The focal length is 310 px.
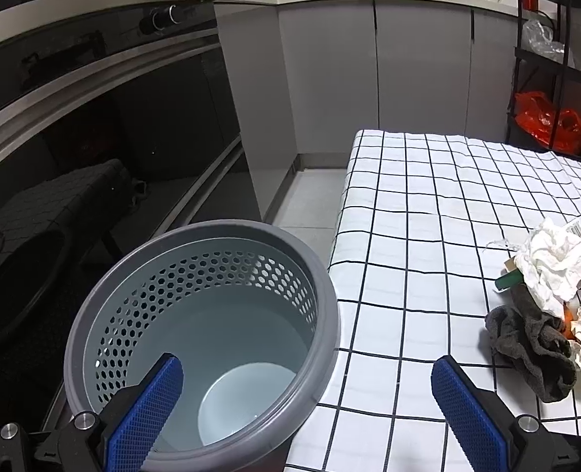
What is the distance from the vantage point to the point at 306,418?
0.598 feet

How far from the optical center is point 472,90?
3.109ft

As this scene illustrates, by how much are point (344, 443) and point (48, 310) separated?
0.353m

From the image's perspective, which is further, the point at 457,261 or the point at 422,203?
the point at 422,203

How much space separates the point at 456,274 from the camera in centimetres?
26.4

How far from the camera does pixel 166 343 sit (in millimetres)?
374

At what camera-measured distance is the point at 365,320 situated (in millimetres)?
242

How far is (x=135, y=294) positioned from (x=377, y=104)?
43.41 inches

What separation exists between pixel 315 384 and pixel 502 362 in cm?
15.1

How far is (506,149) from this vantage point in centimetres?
46.2

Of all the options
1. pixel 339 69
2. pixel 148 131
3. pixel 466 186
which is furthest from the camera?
pixel 339 69

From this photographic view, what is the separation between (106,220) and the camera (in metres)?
0.384

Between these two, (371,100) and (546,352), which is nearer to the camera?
(546,352)

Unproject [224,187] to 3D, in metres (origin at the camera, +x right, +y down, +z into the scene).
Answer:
(-0.158, -0.117, 0.726)

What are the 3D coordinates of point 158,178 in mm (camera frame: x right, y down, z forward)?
(-224, -102, 491)

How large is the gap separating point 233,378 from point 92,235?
29.3 cm

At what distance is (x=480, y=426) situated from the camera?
6.1 centimetres

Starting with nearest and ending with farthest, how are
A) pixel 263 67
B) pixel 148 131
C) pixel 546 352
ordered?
pixel 546 352, pixel 148 131, pixel 263 67

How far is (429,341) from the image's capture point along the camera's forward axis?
0.217 metres

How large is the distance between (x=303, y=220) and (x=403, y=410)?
944mm

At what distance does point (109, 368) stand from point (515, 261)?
0.398m

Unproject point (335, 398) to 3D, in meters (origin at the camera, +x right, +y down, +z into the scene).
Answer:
(0.031, 0.112, 0.193)

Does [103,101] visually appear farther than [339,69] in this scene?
No
